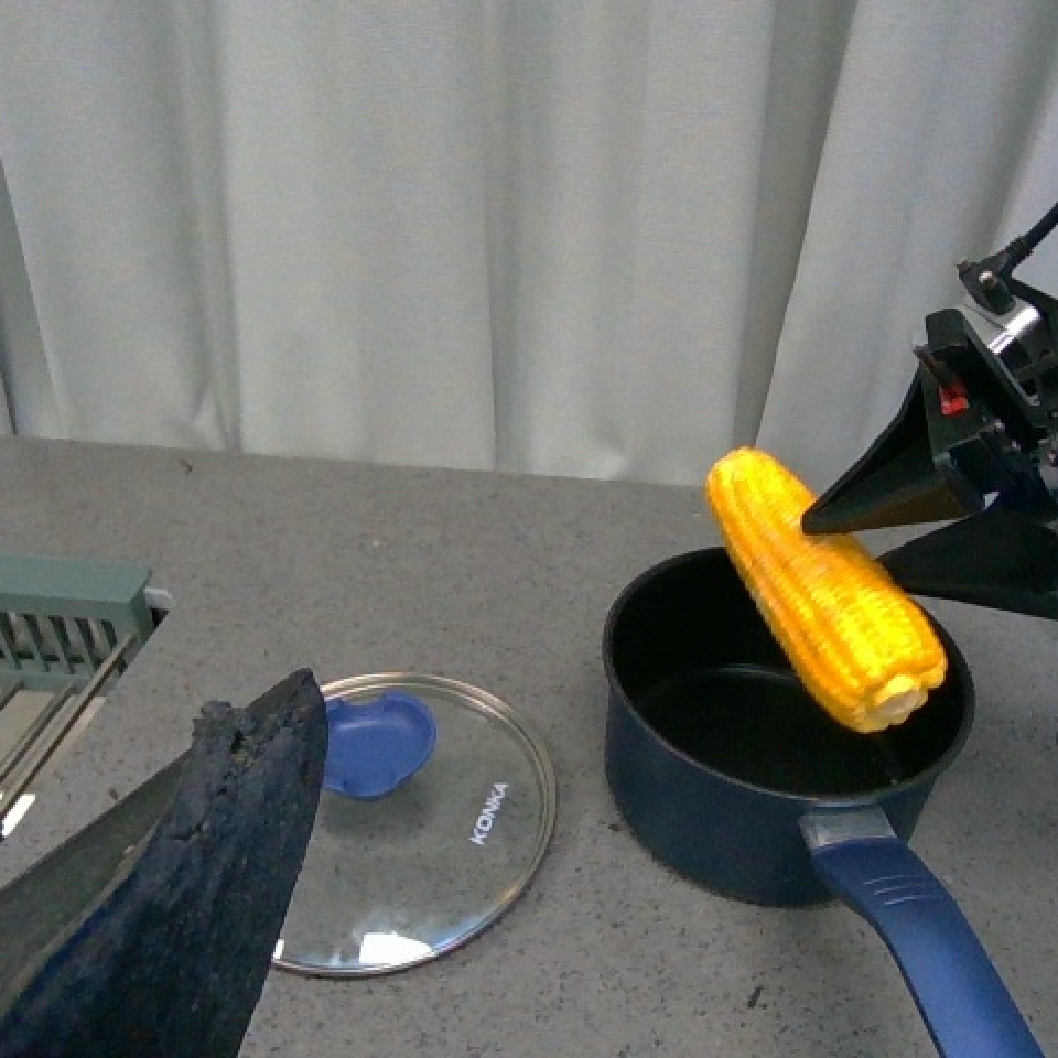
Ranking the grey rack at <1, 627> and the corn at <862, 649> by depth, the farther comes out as the grey rack.
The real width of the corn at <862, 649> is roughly 1.8 inches.
